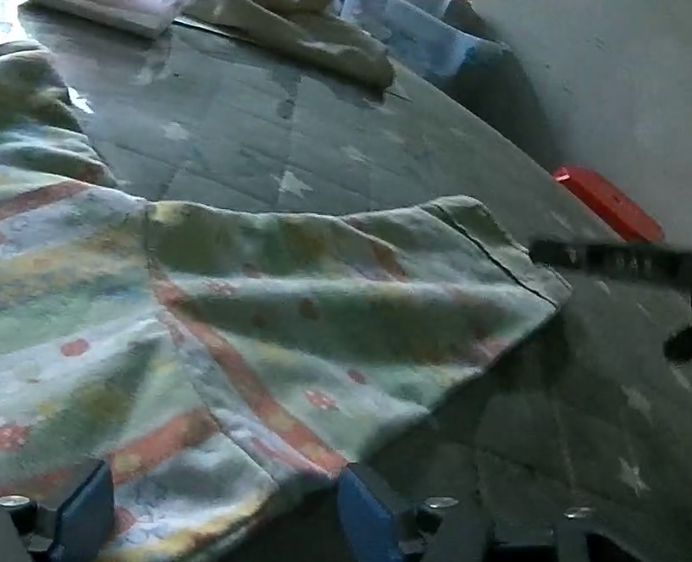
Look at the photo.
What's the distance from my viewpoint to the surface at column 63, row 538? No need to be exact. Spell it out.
nine centimetres
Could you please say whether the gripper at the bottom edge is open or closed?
The gripper is open, with its two jaws apart.
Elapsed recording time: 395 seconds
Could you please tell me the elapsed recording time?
The elapsed recording time is 395 seconds.
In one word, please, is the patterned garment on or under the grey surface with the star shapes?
On
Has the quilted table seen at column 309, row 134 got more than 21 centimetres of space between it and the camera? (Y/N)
Y
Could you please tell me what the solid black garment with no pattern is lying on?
The garment in view is not solid black; it is a light, multicoloured patterned one, lying on a grey surface with pale stars.
